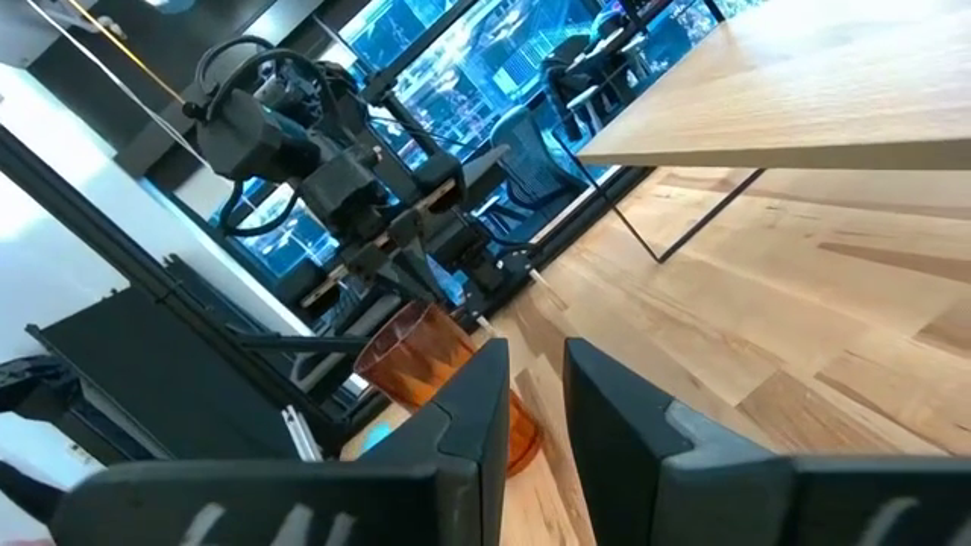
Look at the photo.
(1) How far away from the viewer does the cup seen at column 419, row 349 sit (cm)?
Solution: 38.5 cm
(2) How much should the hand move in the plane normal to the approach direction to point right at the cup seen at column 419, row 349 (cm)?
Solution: 7.1 cm left / 13.4 cm down
